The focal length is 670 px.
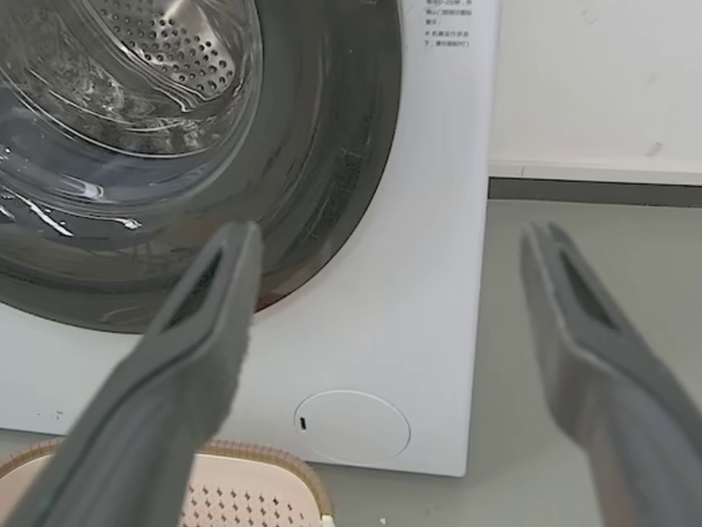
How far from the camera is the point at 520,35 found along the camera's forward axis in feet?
3.21

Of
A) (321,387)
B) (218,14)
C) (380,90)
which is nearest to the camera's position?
(380,90)

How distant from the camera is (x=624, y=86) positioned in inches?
39.17

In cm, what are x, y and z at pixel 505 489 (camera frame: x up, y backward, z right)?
(-23.4, -70.7, 16.0)

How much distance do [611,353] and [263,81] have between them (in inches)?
15.68

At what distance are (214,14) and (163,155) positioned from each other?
5.48 inches

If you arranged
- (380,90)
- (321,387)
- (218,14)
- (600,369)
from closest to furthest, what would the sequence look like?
(600,369) → (380,90) → (218,14) → (321,387)

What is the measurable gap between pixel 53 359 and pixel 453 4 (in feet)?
1.70

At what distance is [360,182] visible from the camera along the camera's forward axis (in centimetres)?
44.5

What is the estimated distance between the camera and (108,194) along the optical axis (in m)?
0.57

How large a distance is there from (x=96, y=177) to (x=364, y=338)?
0.886 feet

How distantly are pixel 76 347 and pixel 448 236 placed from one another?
15.06 inches

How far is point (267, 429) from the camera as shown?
68.6 cm

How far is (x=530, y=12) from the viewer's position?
95.5 centimetres

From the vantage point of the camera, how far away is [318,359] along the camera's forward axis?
0.61m

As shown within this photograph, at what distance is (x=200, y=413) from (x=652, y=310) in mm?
924

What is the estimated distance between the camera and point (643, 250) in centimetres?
101.2

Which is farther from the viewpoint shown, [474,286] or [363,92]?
[474,286]

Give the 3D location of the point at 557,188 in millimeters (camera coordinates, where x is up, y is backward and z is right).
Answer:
(129, -1117, 350)

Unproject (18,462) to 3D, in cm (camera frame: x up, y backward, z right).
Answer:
(-16.5, -57.7, -27.7)

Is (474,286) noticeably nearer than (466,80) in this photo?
No

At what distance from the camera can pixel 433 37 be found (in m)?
0.42

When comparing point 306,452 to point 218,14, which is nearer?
point 218,14
